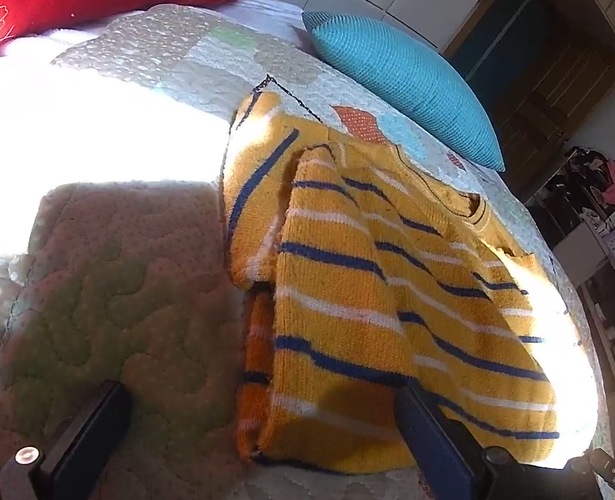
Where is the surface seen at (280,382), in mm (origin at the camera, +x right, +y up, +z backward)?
(-8, -42, -101)

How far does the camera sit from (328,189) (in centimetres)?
16.5

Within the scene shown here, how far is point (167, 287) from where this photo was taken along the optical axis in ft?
0.421

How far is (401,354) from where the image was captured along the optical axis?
122 mm

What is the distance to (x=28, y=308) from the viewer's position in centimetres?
8.8

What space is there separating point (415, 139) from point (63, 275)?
46.1cm

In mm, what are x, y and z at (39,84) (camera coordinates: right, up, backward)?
(-176, 123, -155)

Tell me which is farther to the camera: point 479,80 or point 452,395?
point 479,80

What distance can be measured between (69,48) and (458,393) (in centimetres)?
36.4

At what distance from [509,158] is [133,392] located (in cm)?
305.8

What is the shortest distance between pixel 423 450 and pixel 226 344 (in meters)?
0.084

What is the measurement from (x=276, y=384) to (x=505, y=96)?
11.567ft

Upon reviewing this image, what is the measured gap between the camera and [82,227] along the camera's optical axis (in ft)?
0.397

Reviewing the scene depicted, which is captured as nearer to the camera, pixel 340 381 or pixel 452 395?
pixel 340 381

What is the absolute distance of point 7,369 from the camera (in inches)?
2.83

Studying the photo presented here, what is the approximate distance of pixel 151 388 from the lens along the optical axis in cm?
9.9

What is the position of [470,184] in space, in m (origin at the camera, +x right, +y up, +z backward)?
(0.257, 0.107, -0.478)

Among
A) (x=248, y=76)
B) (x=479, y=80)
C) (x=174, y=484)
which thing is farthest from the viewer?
(x=479, y=80)

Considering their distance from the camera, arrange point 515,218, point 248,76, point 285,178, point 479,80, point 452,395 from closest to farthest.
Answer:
1. point 452,395
2. point 285,178
3. point 248,76
4. point 515,218
5. point 479,80

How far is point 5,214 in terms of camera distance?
102 mm

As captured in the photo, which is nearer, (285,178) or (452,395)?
(452,395)

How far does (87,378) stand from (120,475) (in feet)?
0.115

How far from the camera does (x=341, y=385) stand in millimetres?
109
